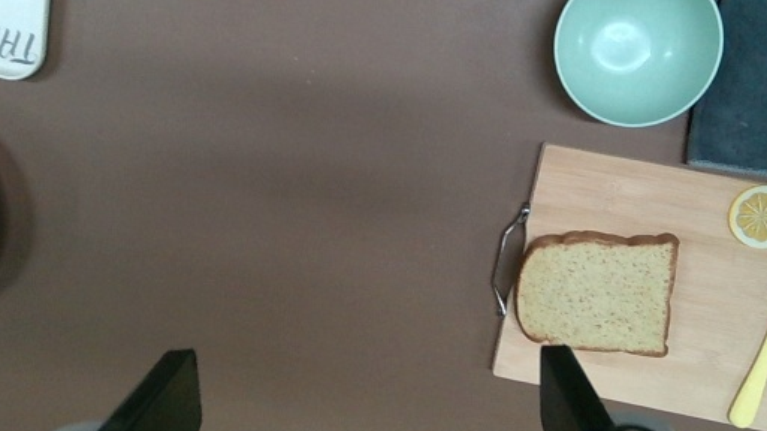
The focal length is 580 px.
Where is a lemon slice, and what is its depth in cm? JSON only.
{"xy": [763, 216], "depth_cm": 51.8}
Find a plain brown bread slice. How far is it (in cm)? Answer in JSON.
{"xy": [594, 291], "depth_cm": 52.8}
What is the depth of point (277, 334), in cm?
59.0
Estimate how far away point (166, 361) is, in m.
0.140
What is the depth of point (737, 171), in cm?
52.2
